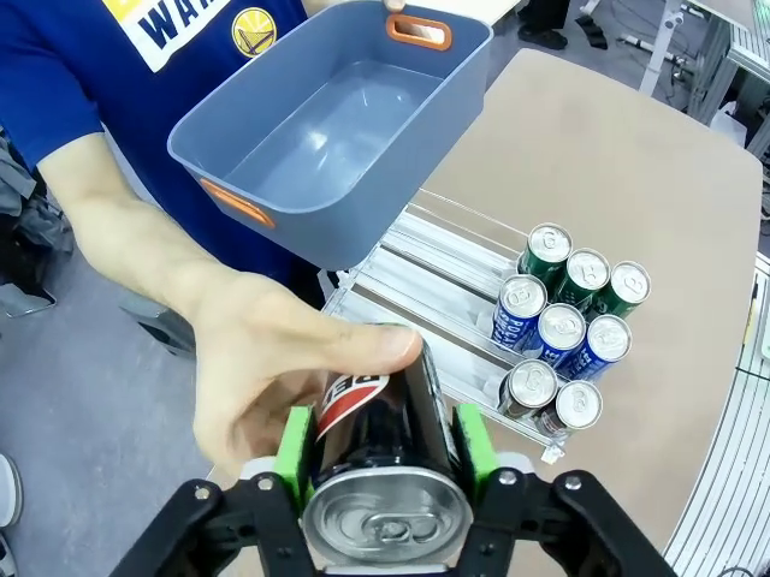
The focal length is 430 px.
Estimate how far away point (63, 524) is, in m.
1.298
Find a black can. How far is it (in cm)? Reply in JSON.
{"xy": [389, 504], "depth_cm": 10.5}
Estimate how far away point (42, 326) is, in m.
1.736
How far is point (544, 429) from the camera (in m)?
0.486
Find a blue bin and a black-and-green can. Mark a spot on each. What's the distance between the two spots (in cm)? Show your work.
Blue bin: at (321, 137), depth ≈ 43.1 cm
Black-and-green can: at (549, 243), depth ≈ 47.0 cm
Gap in the image plane ≈ 27.5 cm
Depth gap = 47.0 - 43.1 = 3.9 cm
Distance = √(gap in the image plane² + depth gap²) = √(27.5² + 3.9²) = 27.8 cm
